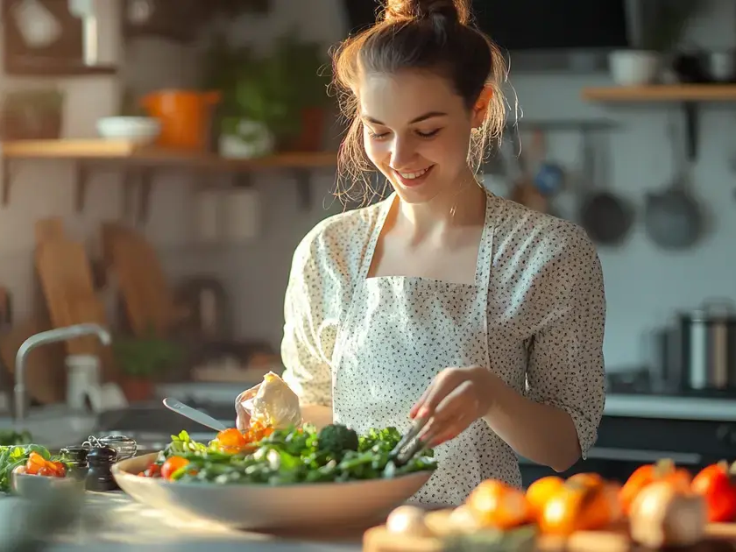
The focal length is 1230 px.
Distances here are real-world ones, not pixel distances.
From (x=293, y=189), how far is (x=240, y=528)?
2775mm

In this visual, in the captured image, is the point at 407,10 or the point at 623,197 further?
the point at 623,197

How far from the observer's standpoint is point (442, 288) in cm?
185

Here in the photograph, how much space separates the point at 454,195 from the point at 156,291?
1997mm

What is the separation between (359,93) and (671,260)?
7.22 ft

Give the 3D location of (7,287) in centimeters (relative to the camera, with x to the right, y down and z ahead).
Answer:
(-94, 3, 321)

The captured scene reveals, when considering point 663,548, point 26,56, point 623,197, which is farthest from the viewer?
point 623,197

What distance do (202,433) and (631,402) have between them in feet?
3.67

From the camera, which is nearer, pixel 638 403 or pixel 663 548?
pixel 663 548

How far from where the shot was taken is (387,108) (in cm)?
173

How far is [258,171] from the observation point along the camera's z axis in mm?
4102

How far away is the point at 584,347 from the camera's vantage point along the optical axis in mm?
1781

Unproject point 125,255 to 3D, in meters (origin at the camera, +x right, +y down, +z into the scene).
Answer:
(-0.72, -0.06, 3.66)

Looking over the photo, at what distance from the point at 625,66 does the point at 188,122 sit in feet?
4.21

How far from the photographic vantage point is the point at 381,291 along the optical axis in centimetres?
189

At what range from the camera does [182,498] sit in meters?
1.35

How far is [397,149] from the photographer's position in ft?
5.62

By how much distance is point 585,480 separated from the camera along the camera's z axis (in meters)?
1.22

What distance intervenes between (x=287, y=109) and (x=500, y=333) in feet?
6.92

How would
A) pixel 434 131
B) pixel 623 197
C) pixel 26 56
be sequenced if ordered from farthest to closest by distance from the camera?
1. pixel 623 197
2. pixel 26 56
3. pixel 434 131

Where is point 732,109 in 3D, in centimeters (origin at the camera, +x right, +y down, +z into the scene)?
(110, -50, 372)

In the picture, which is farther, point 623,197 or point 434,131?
point 623,197

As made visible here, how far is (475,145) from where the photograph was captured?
7.04 ft
